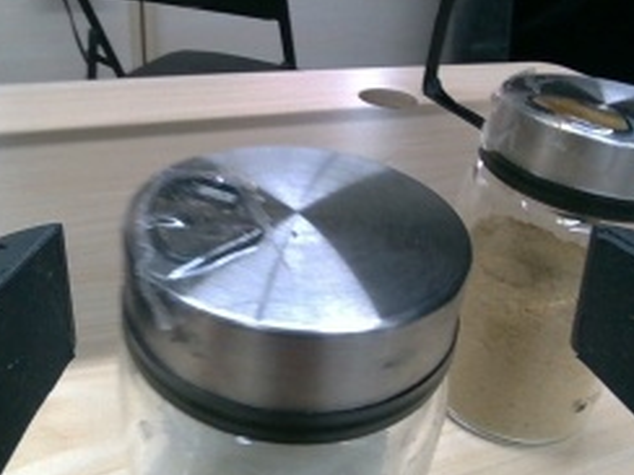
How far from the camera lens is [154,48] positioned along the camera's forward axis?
150.0 cm

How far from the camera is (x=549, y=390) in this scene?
0.228 m

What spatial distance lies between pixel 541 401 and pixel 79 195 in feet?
0.973

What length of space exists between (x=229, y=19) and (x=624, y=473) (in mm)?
1511

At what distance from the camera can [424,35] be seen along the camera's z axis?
1776 mm

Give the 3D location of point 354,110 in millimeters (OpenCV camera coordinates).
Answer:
(34, -121, 535)

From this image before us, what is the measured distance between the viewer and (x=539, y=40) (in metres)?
1.485

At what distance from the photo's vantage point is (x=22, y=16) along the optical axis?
132.2 cm

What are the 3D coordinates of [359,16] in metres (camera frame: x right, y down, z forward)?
(0.124, -0.656, 1.664)

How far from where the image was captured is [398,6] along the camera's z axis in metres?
1.689

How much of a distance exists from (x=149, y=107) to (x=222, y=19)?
1.141 meters

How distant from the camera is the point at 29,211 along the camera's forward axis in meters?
0.349

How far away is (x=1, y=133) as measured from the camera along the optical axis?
43.0 cm

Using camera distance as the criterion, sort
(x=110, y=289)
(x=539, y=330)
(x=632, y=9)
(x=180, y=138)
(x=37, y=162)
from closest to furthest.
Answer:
(x=539, y=330), (x=110, y=289), (x=37, y=162), (x=180, y=138), (x=632, y=9)

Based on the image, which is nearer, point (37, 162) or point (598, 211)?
point (598, 211)

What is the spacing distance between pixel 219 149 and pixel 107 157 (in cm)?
8.6

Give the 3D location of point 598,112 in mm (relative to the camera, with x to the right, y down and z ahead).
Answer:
(90, -40, 189)

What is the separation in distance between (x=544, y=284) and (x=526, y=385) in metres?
0.046

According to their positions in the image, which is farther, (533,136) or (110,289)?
(110,289)

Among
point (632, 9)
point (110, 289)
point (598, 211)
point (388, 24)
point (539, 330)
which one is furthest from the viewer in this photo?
point (388, 24)

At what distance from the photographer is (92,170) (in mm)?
398

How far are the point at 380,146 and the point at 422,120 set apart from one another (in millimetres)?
80
